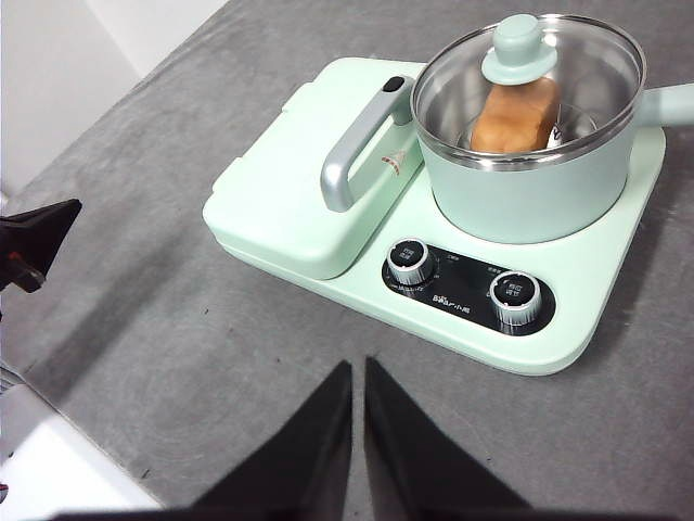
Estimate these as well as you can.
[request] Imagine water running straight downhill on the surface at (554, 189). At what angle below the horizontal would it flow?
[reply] 88 deg
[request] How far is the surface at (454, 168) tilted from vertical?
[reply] 1 deg
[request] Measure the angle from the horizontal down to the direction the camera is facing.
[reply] 48 deg
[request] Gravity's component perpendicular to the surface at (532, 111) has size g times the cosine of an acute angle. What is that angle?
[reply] 36 deg
